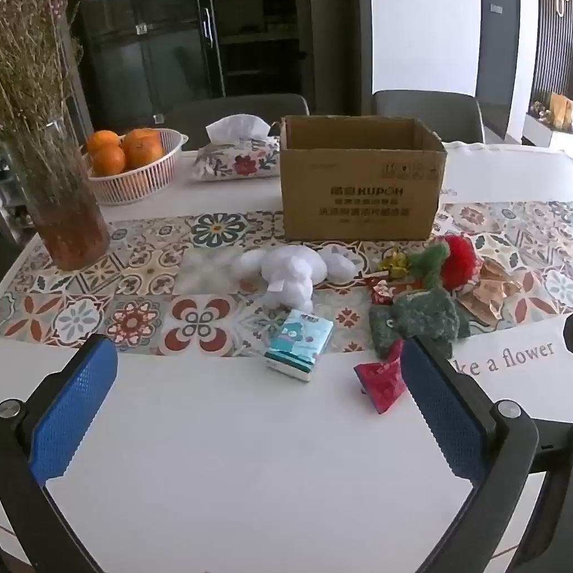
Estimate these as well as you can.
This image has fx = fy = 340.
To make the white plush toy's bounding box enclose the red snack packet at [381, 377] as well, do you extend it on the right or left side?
right
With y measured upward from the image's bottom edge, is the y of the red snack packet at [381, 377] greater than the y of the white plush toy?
no
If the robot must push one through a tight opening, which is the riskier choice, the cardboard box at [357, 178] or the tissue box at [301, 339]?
the cardboard box
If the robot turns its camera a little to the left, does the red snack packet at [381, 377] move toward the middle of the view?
no
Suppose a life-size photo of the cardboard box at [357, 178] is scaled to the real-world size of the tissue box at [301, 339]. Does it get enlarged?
no
